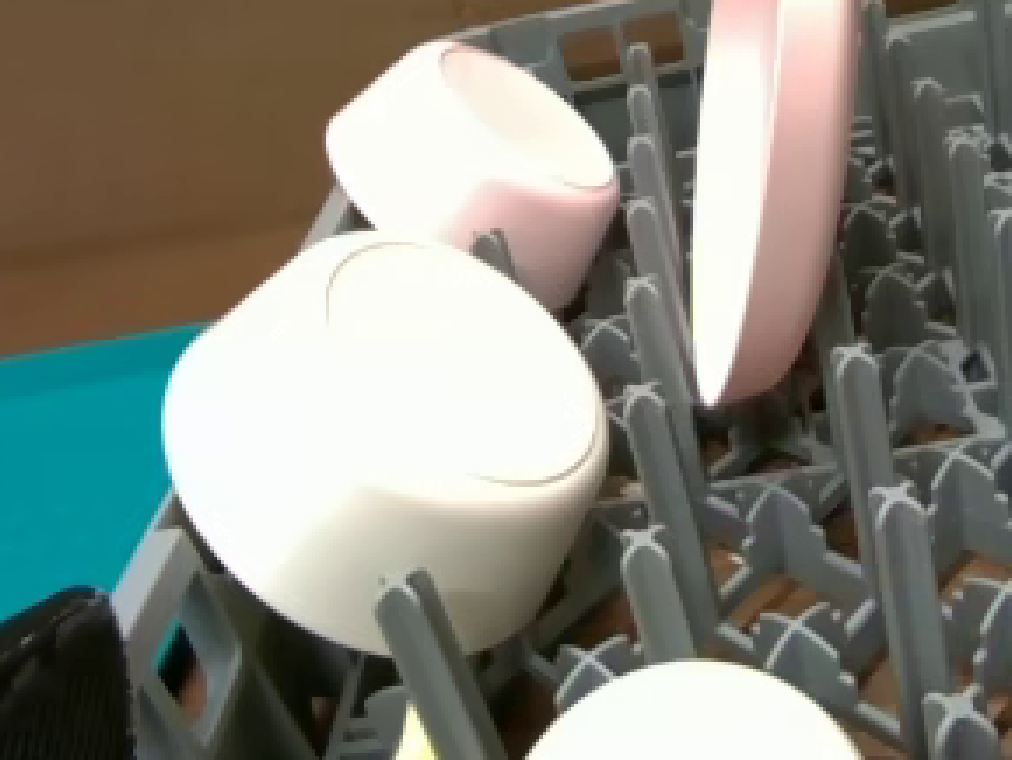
The depth of the small white bowl near (383, 415) is 0.27m.
The small white bowl near (383, 415) is approximately 0.11m in width.
